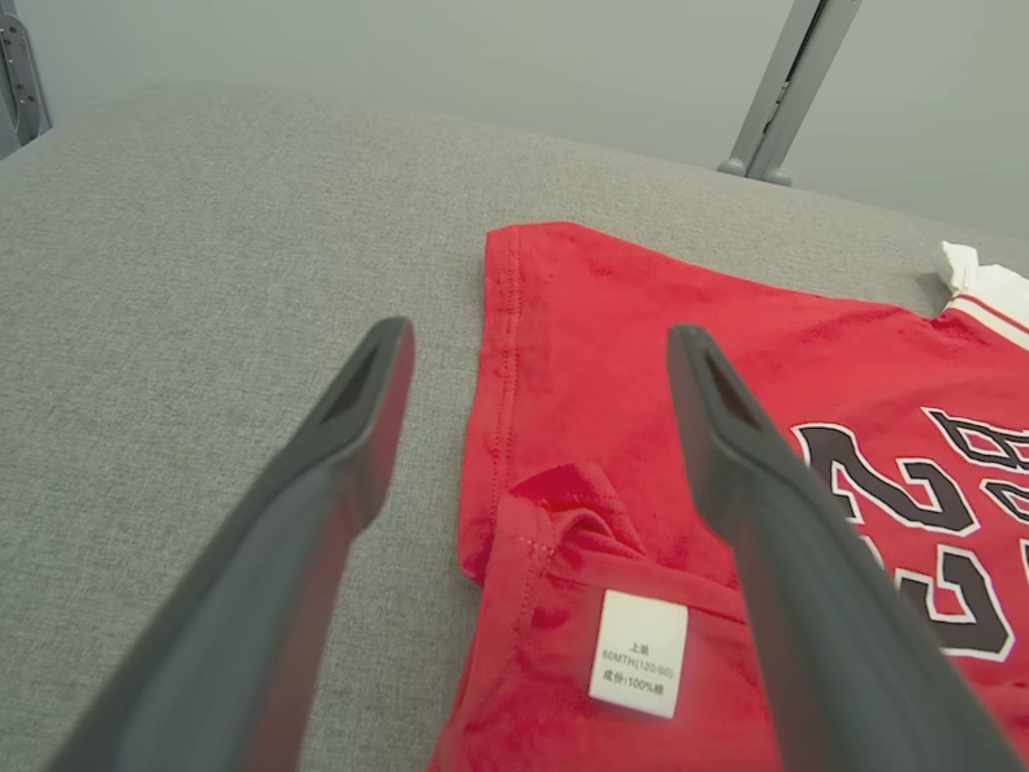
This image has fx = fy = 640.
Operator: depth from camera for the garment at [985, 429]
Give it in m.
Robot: about 0.302 meters
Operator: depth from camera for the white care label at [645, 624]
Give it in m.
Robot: about 0.193 meters
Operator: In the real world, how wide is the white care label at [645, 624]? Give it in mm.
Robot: about 25 millimeters
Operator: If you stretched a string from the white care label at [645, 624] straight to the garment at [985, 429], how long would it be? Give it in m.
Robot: about 0.220 meters
